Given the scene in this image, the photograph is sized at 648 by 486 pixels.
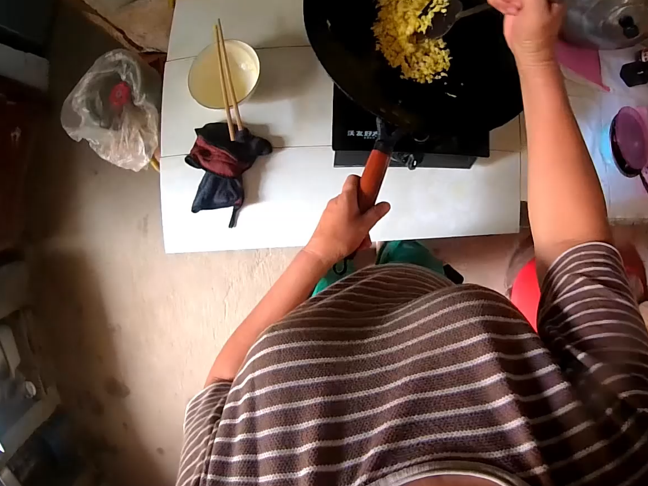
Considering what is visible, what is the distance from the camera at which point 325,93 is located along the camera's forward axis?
2.204 feet

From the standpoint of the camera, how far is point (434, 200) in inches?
27.54

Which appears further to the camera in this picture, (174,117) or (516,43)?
(174,117)

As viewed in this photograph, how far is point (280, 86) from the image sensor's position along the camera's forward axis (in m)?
0.651

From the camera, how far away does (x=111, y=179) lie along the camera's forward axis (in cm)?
136.7

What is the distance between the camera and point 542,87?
0.264 m

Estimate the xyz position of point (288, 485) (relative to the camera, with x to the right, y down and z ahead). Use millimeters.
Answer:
(-29, 158, 183)

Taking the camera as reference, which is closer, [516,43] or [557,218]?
[516,43]

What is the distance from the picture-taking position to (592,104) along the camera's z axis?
0.619 metres

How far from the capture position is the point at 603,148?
0.638 meters

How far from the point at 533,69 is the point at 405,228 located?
1.516ft

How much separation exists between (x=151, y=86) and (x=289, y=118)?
380 mm

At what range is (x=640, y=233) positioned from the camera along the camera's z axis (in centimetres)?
102.0

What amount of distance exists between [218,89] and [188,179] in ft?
0.620

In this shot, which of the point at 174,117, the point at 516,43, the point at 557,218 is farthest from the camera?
the point at 174,117

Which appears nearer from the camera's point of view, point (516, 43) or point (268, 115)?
point (516, 43)

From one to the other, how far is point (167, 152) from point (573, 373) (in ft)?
2.437

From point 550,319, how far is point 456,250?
1327 millimetres

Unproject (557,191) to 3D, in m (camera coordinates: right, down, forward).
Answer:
(0.234, -0.052, 0.286)

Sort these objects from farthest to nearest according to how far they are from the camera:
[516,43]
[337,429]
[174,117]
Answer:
1. [174,117]
2. [516,43]
3. [337,429]

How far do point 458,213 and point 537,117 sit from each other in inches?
16.95

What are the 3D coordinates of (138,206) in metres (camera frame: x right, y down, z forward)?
(-0.870, -0.164, 1.427)

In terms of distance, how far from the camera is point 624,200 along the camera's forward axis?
659mm
